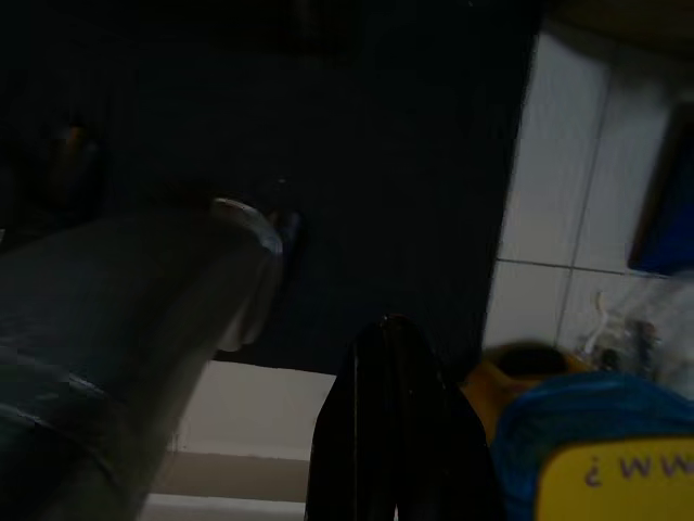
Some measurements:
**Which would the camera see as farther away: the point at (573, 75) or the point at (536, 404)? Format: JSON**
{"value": "point at (573, 75)"}

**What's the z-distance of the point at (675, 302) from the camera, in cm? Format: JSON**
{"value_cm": 66.3}

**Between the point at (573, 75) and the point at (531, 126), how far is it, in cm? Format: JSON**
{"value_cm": 9.3}

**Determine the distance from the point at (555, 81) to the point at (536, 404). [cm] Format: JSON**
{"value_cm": 45.6}

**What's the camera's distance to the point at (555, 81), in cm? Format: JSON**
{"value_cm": 63.6}

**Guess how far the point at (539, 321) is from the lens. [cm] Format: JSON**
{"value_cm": 67.7}

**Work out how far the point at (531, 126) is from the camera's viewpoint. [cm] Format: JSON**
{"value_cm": 64.5}

